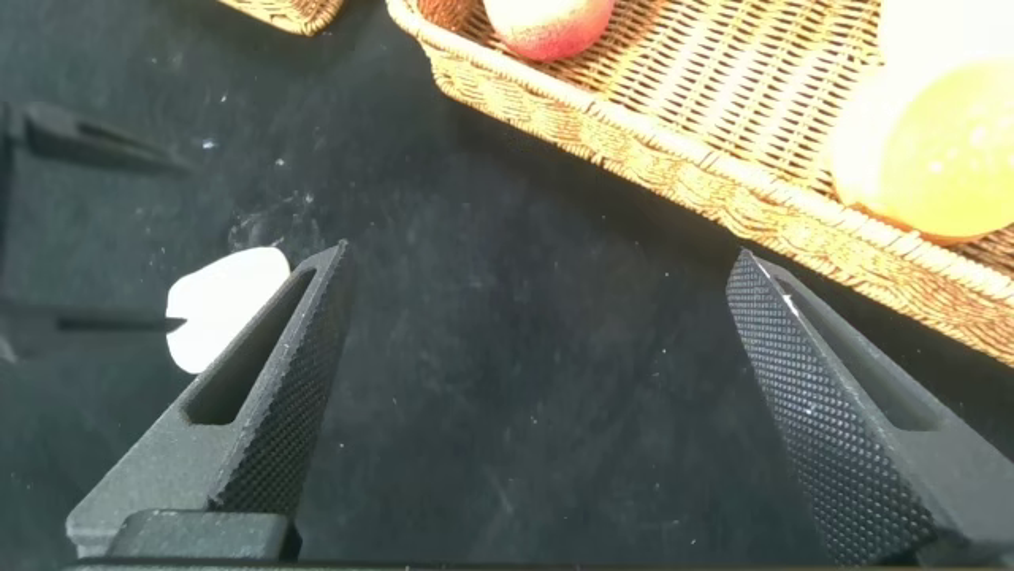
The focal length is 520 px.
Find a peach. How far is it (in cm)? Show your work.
Pixel: (547, 29)
Edges: (496, 30), (604, 30)
Apparent size = 604 − 496 = 108 px
Real size ≈ 5.8 cm
Distance from the camera = focal length × real size ÷ apparent size = 520 × 5.8 ÷ 108 = 27.9 cm
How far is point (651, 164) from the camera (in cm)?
25.1
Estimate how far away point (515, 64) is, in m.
0.237
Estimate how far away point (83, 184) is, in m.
0.391
